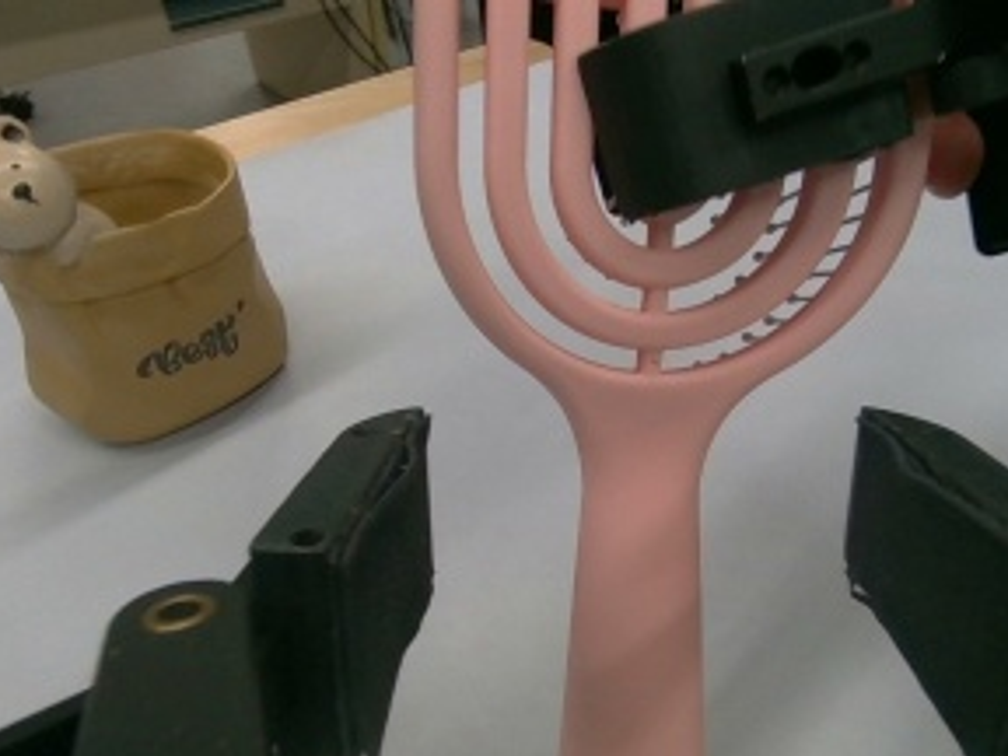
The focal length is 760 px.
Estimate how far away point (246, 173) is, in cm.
40.0
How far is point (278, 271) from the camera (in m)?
0.337
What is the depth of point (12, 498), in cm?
24.4
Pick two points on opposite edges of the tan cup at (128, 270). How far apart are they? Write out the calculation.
True size ≈ 9.9 cm
Endpoints: (88, 146), (179, 425)
Size in pixels = √((179 − 88)² + (425 − 146)²) = 293 px
